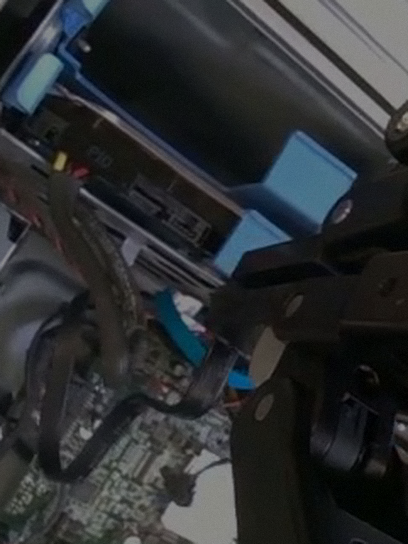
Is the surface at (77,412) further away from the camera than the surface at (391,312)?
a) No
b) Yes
b)
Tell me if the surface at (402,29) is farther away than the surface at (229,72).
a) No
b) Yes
b)
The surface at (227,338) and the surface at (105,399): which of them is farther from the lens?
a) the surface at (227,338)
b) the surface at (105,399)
b)
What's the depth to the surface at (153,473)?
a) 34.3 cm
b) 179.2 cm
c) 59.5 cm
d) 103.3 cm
a)
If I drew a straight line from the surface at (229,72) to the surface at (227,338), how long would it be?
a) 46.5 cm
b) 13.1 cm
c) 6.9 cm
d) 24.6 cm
b)
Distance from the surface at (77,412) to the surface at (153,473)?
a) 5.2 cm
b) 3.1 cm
a)
